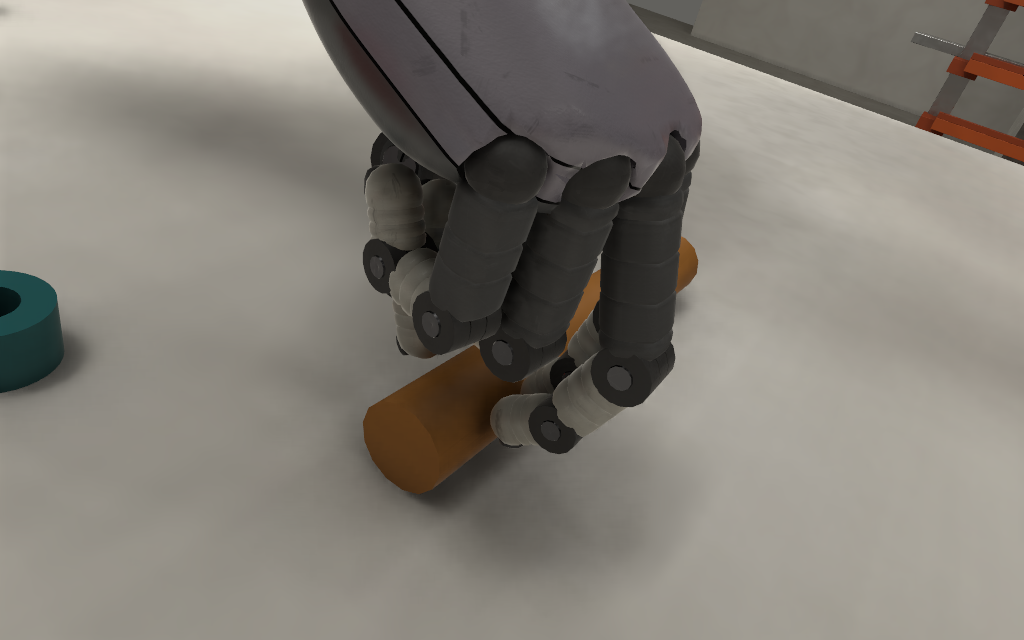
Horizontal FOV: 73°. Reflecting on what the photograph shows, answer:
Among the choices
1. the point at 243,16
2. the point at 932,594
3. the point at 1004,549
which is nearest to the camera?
the point at 932,594

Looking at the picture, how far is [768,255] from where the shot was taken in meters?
0.430

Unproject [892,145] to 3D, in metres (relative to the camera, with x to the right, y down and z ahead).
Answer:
(0.437, -0.200, 0.797)

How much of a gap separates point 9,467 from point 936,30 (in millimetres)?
7497

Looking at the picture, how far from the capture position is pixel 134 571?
16.7 cm

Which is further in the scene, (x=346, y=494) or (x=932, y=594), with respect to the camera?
(x=932, y=594)

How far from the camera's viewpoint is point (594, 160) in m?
0.129

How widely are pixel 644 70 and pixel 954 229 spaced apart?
21.49 inches

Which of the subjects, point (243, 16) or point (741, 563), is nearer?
point (741, 563)

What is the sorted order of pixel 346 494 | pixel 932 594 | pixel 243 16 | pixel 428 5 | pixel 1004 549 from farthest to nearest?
pixel 243 16, pixel 1004 549, pixel 932 594, pixel 346 494, pixel 428 5

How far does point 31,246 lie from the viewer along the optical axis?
263mm

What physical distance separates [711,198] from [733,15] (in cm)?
735.5

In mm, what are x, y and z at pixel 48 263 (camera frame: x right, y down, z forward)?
(-172, -21, 257)

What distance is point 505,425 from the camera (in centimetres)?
19.5

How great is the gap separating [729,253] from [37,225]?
350 millimetres

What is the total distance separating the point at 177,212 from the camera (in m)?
0.308

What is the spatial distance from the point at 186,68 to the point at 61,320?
0.290 metres

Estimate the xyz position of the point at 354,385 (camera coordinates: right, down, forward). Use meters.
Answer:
(-0.055, 0.023, 0.241)

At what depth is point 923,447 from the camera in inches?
11.55

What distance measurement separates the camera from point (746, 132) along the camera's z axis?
68.2 centimetres

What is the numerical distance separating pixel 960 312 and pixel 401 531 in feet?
1.281

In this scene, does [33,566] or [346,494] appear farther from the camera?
[346,494]

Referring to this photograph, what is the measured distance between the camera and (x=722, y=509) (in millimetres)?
233
